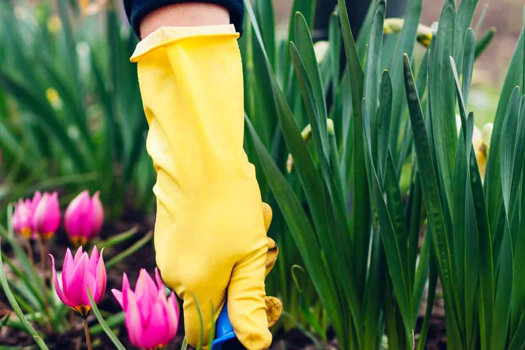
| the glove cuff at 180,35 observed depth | 66.3 cm |
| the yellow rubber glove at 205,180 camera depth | 67.9 cm |
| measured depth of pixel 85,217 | 77.8 cm |
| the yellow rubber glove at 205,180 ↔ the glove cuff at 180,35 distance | 10.1 cm |
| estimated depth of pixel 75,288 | 62.8 cm |
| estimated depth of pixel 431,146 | 65.7 cm |
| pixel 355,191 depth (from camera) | 69.3 cm |
